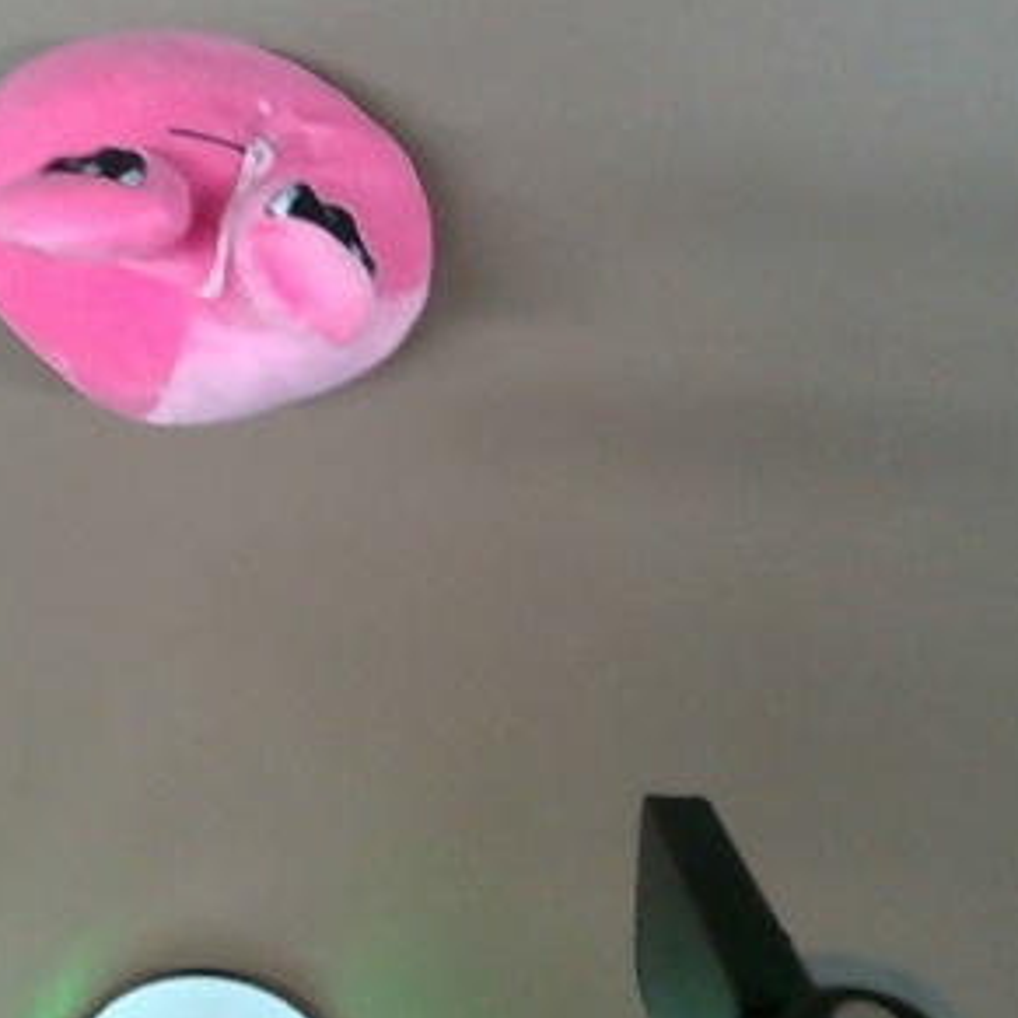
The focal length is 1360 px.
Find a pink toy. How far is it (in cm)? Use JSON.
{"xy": [187, 222], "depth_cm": 43.8}
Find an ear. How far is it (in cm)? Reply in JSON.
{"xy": [71, 211], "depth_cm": 41.5}
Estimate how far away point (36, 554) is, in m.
0.644
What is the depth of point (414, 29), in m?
0.569
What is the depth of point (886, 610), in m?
0.633
